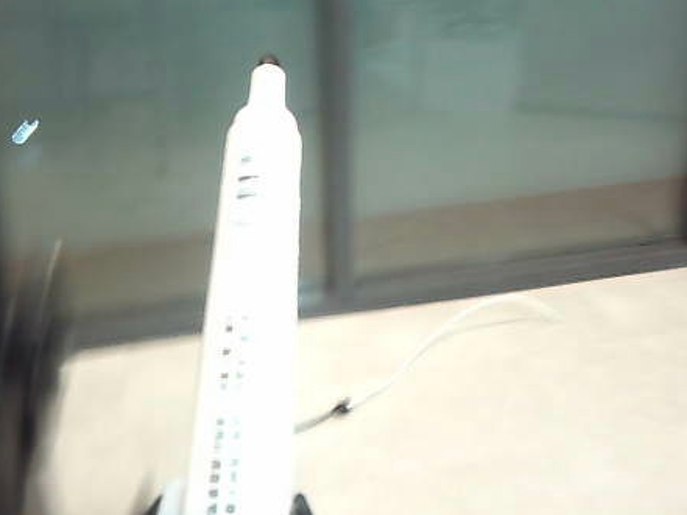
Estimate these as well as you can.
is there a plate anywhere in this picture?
no, there's no plate in view.
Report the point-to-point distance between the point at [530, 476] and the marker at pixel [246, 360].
Just about 1.34 m.
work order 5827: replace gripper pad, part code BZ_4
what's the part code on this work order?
the part code is BZ_4.
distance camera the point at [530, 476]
Roughly 1.35 m from the viewpoint.
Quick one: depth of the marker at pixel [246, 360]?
0.11 m from the camera.
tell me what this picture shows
it shows a close-up of a white marker-like pen pointing upward over a pale surface, with dark-framed glassy panels behind it.
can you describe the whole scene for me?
a white marker-like pen with a dark tip stands upright in front of the camera, over a pale, brightly lit surface. a thin, light-colored cord-like strand with a small dark spot lies behind it, and farther back there are greenish glassy panels with a dark frame. the left edge has a dark, blurry shape.
